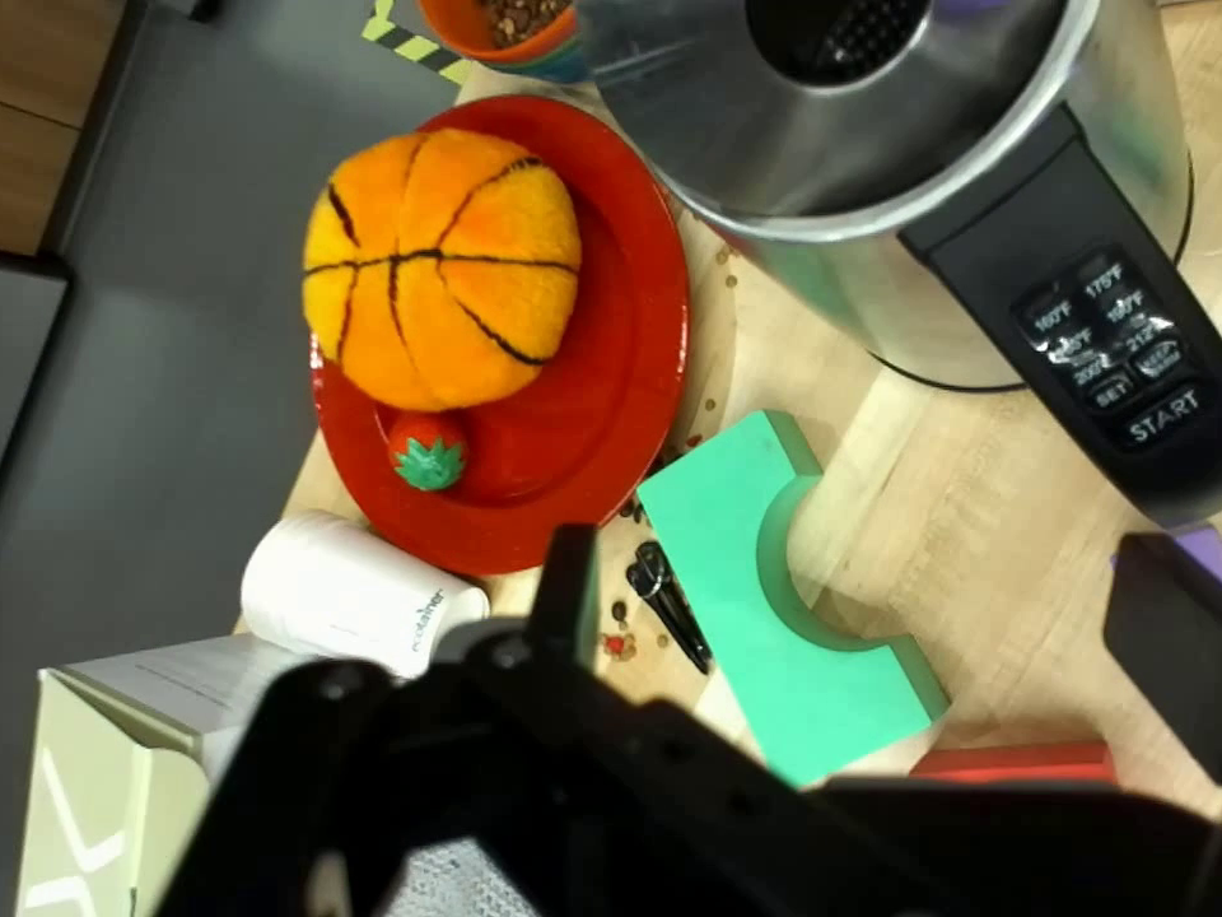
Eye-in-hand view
Input: Before the grasp: does the round orange toy at (x=444, y=246) fit within a 9 inches grip aperture? Answer yes or no.
Output: Yes.
Input: Which lies at the greater depth: the red plate at (x=568, y=437) or the black handle at (x=1049, y=259)?
Output: The red plate.
Input: Would you say the round orange toy at (x=444, y=246) or the lid at (x=794, y=106) is farther from the camera?
Output: The round orange toy.
